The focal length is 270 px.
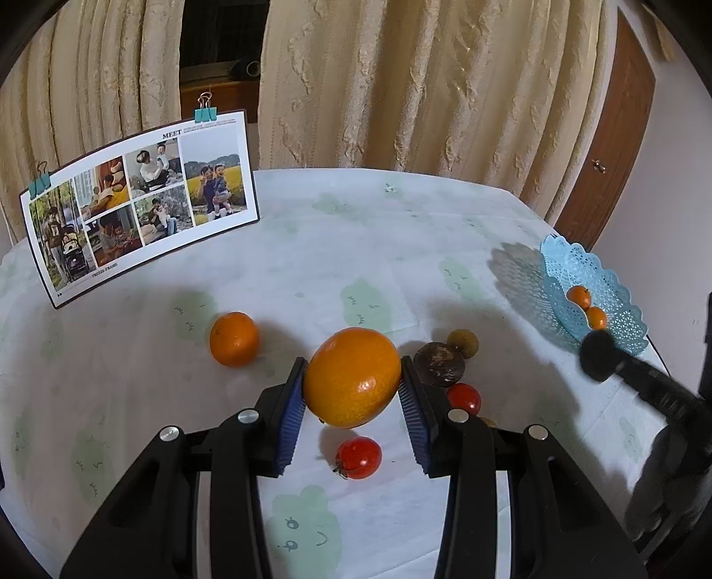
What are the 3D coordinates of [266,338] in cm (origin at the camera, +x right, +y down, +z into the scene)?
(-6.9, 3.5, 20.8)

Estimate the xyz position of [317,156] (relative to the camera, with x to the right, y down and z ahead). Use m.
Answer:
(-0.085, -0.324, 0.587)

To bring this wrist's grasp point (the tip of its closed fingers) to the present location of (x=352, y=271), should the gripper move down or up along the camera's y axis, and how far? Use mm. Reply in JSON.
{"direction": "up", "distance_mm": 58}

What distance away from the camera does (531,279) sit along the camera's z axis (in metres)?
0.324

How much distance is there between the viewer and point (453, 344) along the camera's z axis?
21.1 cm

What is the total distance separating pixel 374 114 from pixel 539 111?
0.575m

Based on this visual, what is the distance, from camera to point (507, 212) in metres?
0.477

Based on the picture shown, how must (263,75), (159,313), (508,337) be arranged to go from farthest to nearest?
(263,75) → (508,337) → (159,313)

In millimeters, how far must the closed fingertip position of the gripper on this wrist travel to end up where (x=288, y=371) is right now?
79

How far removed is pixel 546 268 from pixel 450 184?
300 millimetres

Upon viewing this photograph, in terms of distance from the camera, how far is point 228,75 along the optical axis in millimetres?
461

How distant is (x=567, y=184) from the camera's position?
0.784 m

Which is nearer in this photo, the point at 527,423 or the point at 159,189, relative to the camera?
the point at 527,423

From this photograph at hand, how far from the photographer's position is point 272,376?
0.185m

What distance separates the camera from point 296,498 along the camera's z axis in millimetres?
128

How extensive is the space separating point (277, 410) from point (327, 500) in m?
0.102

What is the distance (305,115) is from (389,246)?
431 millimetres

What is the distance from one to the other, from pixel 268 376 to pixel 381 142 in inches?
24.84

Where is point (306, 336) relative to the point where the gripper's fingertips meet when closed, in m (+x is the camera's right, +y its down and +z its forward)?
(-0.037, -0.001, 0.085)

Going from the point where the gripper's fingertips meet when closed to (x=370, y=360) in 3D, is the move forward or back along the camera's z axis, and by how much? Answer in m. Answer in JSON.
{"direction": "back", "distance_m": 0.032}

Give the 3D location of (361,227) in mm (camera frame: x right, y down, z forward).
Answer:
(10, -84, 338)

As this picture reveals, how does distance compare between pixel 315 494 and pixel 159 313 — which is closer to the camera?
pixel 315 494

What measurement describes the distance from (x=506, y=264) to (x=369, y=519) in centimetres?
34.2

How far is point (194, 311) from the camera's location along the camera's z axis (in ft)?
0.697

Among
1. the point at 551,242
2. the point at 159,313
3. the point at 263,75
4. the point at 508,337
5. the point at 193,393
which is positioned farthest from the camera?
the point at 263,75

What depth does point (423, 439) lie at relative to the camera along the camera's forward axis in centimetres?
7.3

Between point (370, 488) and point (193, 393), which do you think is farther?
point (193, 393)
